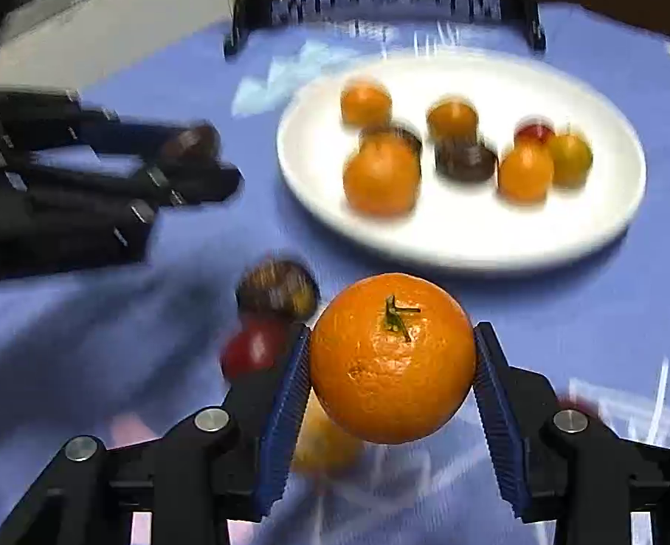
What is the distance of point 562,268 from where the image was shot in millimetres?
239

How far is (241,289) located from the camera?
0.238 metres

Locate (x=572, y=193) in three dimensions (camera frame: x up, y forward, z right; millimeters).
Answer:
(50, 267, 156)

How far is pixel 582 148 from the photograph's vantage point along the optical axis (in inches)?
9.88

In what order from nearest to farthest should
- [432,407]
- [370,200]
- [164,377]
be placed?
1. [432,407]
2. [164,377]
3. [370,200]

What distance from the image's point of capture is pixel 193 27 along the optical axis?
1.327m

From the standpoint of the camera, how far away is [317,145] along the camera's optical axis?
31.9cm

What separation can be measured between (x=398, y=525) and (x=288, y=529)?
0.045 m

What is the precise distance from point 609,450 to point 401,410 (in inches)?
1.90

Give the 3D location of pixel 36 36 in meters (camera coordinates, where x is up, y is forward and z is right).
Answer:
(0.620, 0.957, -0.881)

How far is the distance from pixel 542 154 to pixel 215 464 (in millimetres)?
253

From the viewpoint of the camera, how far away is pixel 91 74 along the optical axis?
1146 millimetres

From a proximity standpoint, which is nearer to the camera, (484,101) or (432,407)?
(432,407)

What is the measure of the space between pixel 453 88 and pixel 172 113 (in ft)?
0.900

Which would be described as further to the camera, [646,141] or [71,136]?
[646,141]

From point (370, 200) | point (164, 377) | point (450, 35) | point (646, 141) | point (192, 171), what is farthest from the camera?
point (450, 35)

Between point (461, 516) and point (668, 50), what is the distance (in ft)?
2.032

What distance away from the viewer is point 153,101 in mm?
439

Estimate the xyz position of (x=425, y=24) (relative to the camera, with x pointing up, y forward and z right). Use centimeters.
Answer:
(32.0, 51.6, 11.1)

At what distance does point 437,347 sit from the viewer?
0.102 m

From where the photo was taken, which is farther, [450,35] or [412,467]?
[450,35]

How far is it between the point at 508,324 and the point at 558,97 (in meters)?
0.221

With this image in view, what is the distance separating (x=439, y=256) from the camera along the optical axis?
212 millimetres
